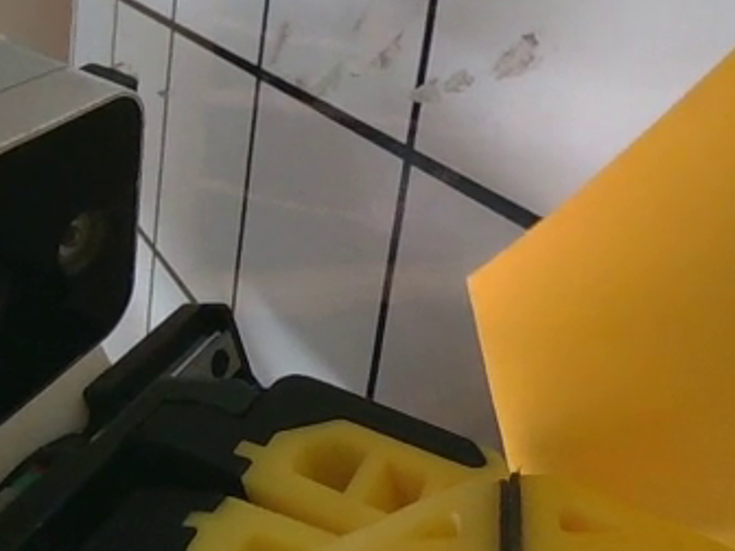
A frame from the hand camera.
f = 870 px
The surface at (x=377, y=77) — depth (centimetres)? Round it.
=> 22 centimetres
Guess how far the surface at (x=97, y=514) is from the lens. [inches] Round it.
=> 6 inches
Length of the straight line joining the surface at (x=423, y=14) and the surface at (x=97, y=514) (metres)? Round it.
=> 0.13 metres
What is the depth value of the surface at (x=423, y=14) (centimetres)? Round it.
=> 20 centimetres
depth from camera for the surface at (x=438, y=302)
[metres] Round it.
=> 0.20 metres
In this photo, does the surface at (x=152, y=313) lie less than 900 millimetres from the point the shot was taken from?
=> Yes
